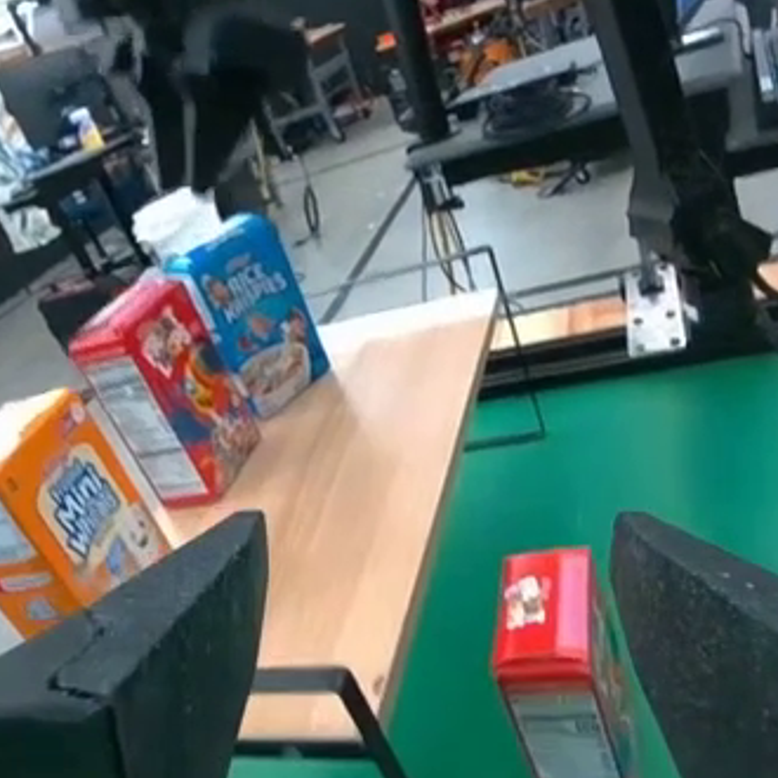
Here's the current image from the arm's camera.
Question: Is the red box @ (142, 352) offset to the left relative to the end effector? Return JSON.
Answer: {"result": true}

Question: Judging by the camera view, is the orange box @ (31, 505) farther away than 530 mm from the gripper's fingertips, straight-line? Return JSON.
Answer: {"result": false}

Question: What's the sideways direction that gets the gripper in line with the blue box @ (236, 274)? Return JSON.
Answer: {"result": "left"}

